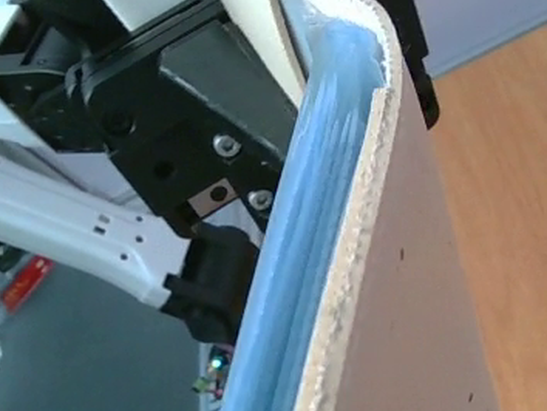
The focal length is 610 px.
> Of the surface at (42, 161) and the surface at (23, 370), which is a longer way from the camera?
The surface at (23, 370) sits farther back.
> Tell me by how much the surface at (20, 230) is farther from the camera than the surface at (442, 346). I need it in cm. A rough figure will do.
My estimate is 35 cm.
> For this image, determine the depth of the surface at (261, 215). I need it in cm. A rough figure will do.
The camera is 19 cm from the surface at (261, 215).
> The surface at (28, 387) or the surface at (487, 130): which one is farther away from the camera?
The more distant is the surface at (28, 387).
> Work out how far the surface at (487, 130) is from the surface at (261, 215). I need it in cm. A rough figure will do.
roughly 48 cm
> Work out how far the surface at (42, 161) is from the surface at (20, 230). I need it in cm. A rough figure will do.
~6 cm
